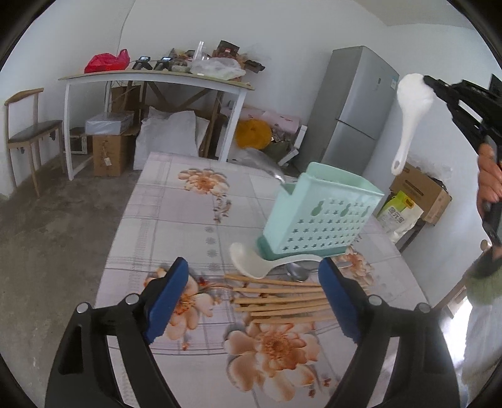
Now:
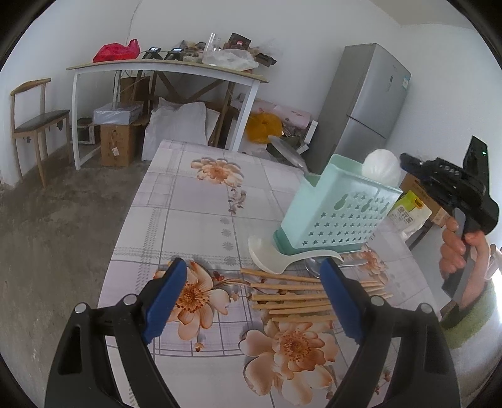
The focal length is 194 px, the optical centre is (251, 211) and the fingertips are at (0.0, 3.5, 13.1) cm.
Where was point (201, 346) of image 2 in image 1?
[187, 345]
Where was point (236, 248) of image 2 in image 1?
[220, 255]
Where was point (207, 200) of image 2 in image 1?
[193, 210]
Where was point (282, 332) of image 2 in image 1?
[263, 332]
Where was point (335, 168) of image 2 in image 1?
[308, 176]
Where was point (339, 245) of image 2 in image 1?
[321, 250]
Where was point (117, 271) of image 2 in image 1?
[111, 279]
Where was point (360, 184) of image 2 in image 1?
[337, 190]
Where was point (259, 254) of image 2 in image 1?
[240, 260]
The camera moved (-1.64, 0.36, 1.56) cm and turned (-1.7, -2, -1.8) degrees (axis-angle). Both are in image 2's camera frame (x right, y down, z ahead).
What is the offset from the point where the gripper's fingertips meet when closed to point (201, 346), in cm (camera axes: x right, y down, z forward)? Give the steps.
Match in image 1: (187, 345)
Lens distortion: too large to triangulate
Depth: about 13.9 cm
Right of the camera: about -4.5 cm
Down from the camera: about 12.2 cm
Offset = (right, down, depth) - fingertips = (-4.5, 12.2, 13.9) - (0.0, 3.5, 13.1) = (-4.5, 8.7, 0.8) cm
Would closing now pinch that exact spot? no
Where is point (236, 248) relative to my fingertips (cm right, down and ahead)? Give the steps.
Match in image 1: (220, 255)
Lens distortion: too large to triangulate
Depth: about 25.1 cm
Right of the camera = (x - centre x) * depth / focal length = (236 - 251) * 25.1 / 194 = -1.9 cm
Down from the camera = (y - centre y) * depth / focal length = (248 - 211) * 25.1 / 194 = 4.8 cm
Offset = (right, down, depth) - fingertips = (-1.9, 4.8, 25.1) - (0.0, 3.5, 13.1) = (-1.9, 1.3, 12.0) cm
Would closing now pinch that exact spot? no
